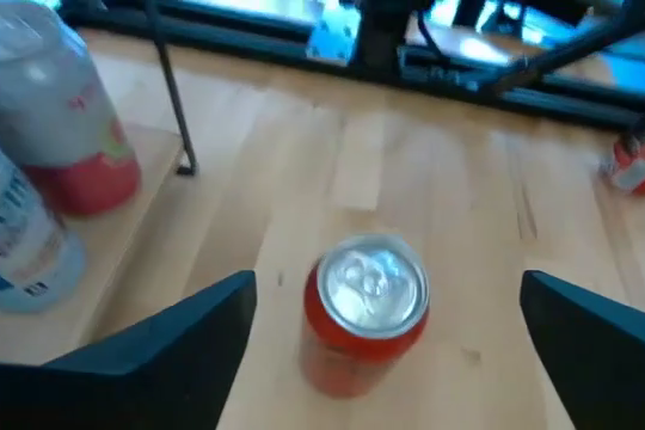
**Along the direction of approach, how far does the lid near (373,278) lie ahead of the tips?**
around 2.8 in

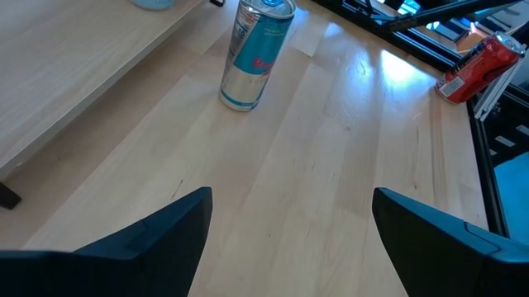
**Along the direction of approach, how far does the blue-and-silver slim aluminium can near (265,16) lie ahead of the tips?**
around 6.5 in

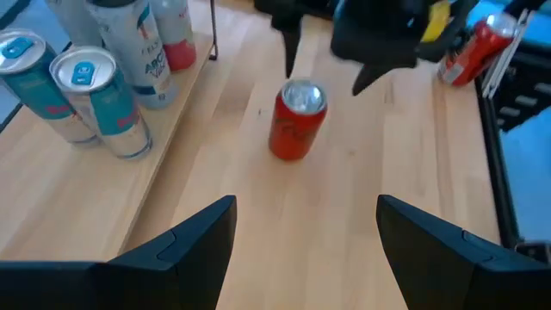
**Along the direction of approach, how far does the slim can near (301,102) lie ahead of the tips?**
around 9.2 in

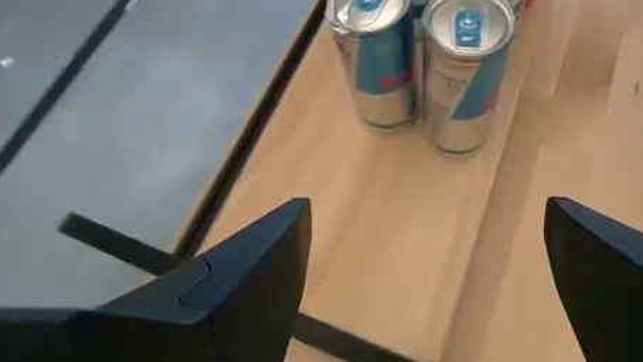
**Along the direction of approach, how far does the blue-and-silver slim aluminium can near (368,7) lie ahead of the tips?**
around 7.7 in

